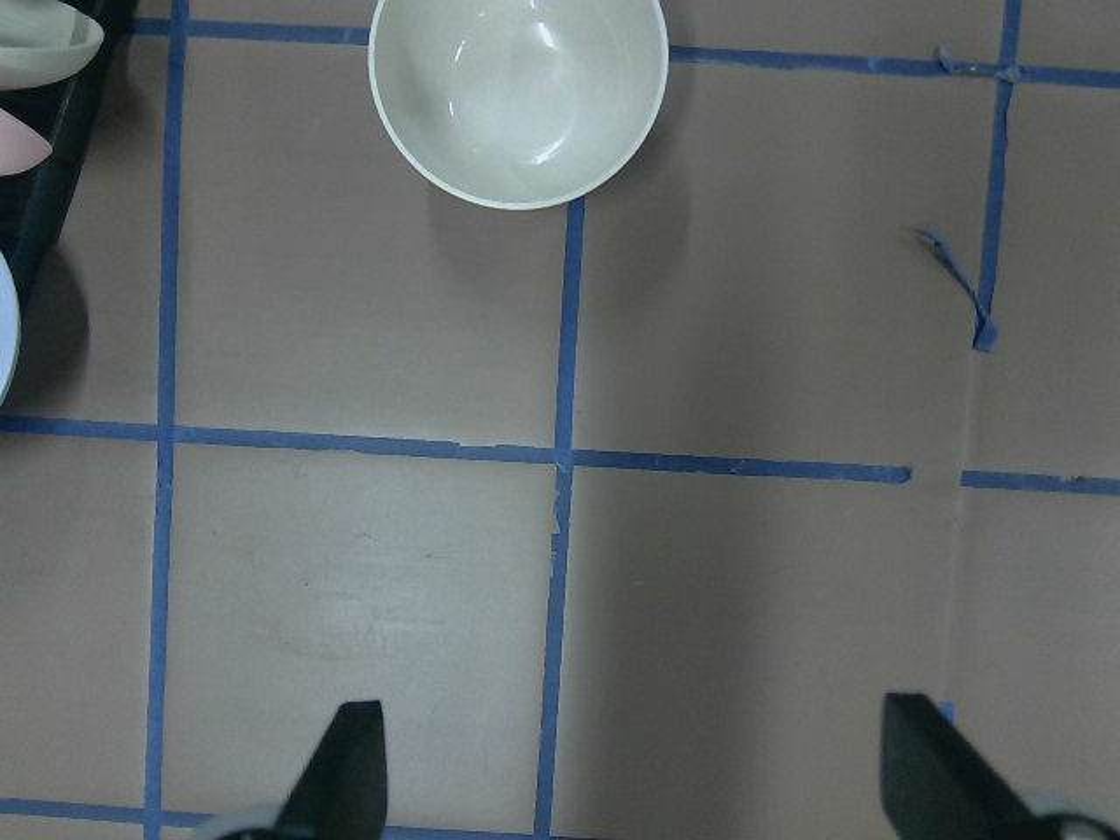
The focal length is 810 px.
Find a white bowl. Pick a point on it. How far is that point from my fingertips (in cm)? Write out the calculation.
Where the fingertips would meet: at (627, 714), depth ≈ 16.0 cm
White bowl: at (518, 104), depth ≈ 46.7 cm
Ahead = object depth − fingertip depth = 46.7 − 16.0 = 30.7 cm
Right of the fingertips ≈ -3.9 cm
Down from the fingertips ≈ -24.1 cm
Total distance = √(ahead² + right² + down²) = √(30.7² + (-3.9)² + (-24.1)²) = 39.2 cm
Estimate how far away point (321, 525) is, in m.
0.493
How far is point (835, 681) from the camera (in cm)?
49.4
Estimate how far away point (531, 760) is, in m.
0.499
